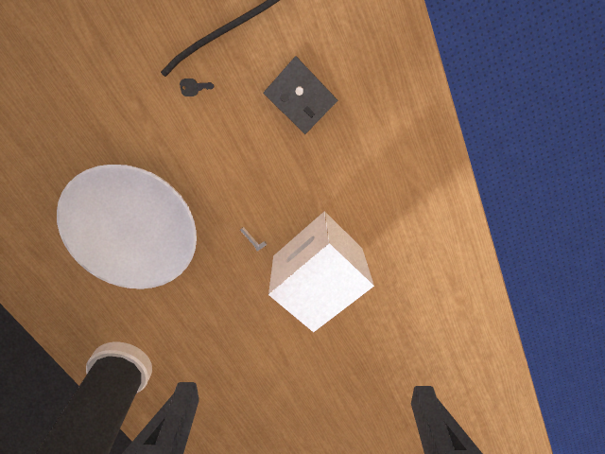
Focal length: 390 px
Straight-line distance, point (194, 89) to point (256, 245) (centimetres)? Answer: 19.7 cm
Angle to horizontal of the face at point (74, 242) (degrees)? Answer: 66 deg
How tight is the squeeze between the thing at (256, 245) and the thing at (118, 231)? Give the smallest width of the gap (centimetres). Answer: 5.5 cm
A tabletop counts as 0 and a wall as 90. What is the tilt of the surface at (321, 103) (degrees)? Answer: 0 deg
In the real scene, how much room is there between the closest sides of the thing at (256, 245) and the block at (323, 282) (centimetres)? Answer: 1.7 cm
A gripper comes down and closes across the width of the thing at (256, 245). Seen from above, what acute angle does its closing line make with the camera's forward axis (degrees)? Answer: 54 deg
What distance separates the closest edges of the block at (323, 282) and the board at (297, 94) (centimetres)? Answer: 9.9 cm
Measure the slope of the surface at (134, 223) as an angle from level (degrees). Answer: 0 deg
